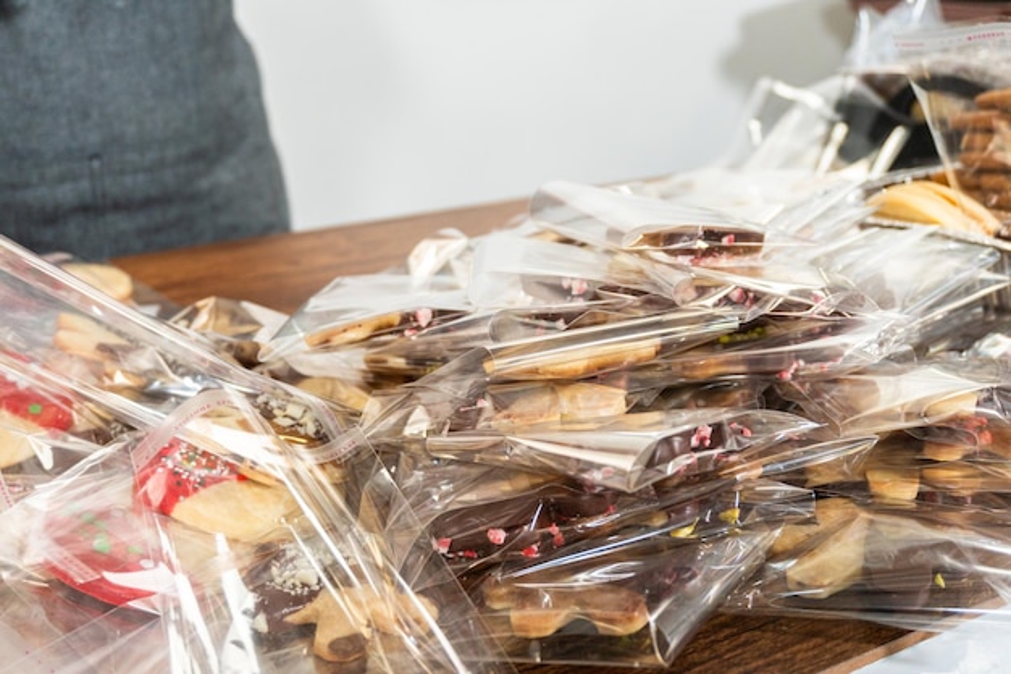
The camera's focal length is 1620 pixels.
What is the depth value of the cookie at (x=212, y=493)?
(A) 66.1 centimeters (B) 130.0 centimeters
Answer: (A)
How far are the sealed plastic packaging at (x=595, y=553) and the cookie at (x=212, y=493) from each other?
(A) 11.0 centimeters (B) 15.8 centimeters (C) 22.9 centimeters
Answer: (B)
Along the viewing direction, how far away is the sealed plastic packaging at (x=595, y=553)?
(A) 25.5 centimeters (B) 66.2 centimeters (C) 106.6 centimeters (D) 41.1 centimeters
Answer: (B)
